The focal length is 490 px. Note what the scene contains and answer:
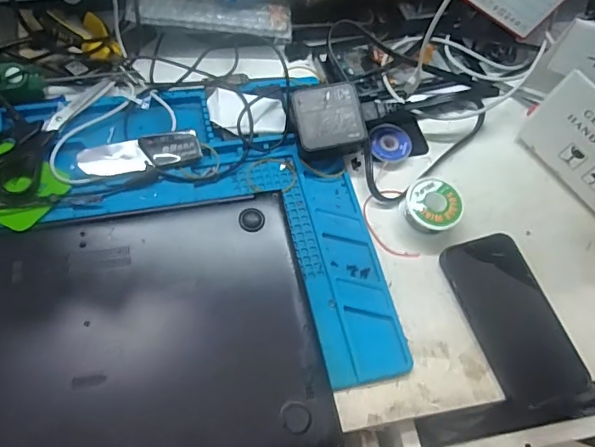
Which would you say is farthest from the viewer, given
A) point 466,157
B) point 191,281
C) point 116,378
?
point 466,157

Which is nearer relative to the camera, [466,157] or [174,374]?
[174,374]

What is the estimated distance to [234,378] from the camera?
0.37m

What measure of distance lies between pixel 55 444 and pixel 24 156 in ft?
0.81

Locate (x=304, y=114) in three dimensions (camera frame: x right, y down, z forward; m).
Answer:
(0.006, -0.105, 0.474)

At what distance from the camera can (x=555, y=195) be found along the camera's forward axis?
53.3cm

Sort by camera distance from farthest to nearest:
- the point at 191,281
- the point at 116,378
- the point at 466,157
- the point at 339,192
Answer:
the point at 466,157
the point at 339,192
the point at 191,281
the point at 116,378

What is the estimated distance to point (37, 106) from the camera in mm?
471

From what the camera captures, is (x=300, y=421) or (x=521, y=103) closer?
(x=300, y=421)

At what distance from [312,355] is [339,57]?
33.1 cm

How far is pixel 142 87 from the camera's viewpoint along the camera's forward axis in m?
0.50

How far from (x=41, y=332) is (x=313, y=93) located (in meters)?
0.32

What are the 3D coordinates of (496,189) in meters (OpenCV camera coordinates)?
(0.206, -0.036, 0.528)

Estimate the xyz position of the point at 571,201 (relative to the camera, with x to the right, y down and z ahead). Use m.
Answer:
(0.282, -0.022, 0.530)

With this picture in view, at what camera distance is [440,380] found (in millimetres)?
422

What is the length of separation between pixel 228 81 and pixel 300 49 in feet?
0.34

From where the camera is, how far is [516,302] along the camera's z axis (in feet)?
1.76

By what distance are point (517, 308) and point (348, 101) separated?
28.1 cm

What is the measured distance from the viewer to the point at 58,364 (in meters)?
0.36

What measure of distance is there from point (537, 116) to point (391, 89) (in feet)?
0.49

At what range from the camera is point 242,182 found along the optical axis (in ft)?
1.56

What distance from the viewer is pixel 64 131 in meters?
0.46

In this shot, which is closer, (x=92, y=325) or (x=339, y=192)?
(x=92, y=325)
